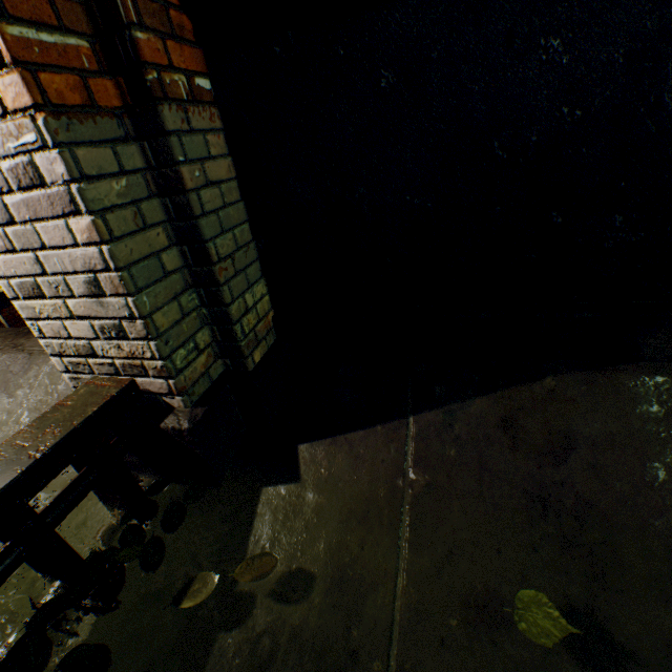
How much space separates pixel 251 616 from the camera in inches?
45.3

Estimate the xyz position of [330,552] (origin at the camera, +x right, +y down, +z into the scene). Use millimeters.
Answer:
(-22, 815, 1264)

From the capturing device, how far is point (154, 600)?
1243mm

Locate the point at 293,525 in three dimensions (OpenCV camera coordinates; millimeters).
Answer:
(-173, 770, 1365)

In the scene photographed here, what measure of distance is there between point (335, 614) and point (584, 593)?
0.79m

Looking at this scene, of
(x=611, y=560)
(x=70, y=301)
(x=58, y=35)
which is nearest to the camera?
(x=58, y=35)

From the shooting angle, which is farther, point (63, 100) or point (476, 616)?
point (476, 616)

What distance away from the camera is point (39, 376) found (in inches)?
91.8

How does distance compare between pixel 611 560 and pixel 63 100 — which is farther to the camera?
pixel 611 560

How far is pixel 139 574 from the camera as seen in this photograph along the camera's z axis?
1327 millimetres

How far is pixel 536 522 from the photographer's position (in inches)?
47.5

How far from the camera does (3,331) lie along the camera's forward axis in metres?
2.99

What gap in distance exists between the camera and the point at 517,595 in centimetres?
100

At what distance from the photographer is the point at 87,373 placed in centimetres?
152

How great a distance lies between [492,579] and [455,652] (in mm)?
243

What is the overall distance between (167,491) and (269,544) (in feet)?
1.98

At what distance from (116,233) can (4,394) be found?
6.94 ft

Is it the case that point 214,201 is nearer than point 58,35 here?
No

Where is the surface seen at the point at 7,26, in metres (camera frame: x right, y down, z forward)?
(-0.83, -0.78, 0.85)

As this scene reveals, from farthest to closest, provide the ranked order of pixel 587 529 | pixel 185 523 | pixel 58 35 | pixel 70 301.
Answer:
pixel 185 523, pixel 70 301, pixel 587 529, pixel 58 35

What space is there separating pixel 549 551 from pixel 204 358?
1531 millimetres

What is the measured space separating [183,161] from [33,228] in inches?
21.9

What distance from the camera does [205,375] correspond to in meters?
1.56
